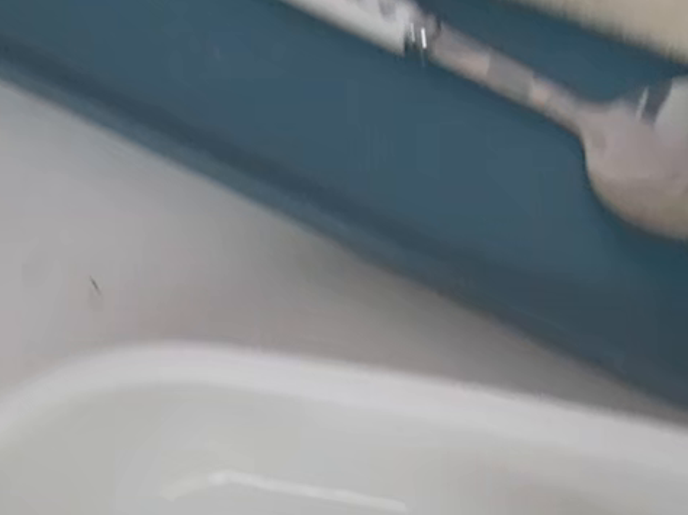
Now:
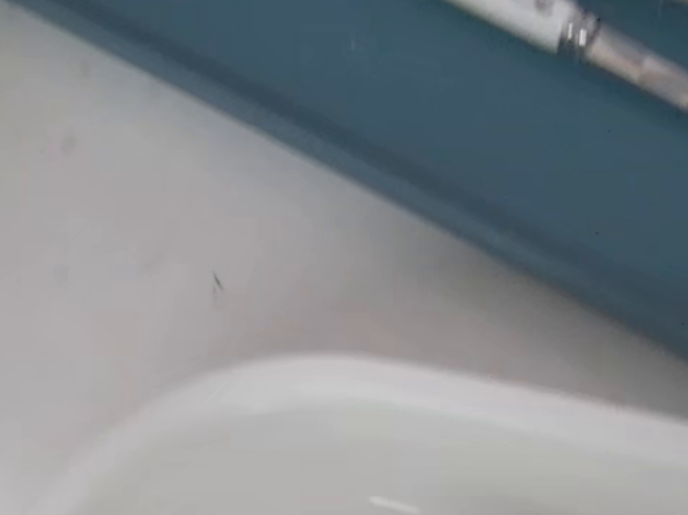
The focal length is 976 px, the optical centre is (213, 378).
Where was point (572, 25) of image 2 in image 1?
[415, 27]
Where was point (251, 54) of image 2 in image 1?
[120, 68]
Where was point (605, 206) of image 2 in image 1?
[448, 195]
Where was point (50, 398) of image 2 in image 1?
out of view
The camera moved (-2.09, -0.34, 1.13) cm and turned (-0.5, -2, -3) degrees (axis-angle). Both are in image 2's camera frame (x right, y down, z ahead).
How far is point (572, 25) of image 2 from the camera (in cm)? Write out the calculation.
In image 1: (415, 27)
Lens distortion: small, but non-square pixels can throw off triangulation
Depth ≈ 21.6 cm
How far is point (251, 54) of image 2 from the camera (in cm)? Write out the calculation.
In image 1: (120, 68)
Lens distortion: small, but non-square pixels can throw off triangulation
Depth ≈ 24.3 cm
